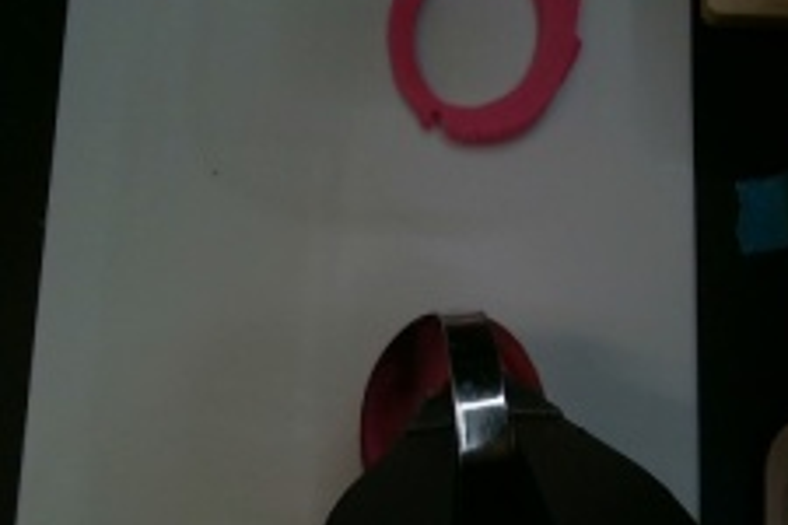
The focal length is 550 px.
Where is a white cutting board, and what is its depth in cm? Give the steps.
Location: (211, 285)
Edges: (43, 280), (695, 280)
Size in the image = 695 - 43 = 652 px
Physical size ≈ 25.0 cm
Distance from the camera = focal length * physical size / size in the image = 550 * 25.0 / 652 = 21.1 cm
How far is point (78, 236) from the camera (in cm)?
21.1
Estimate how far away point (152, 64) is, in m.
0.22
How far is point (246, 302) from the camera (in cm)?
20.8
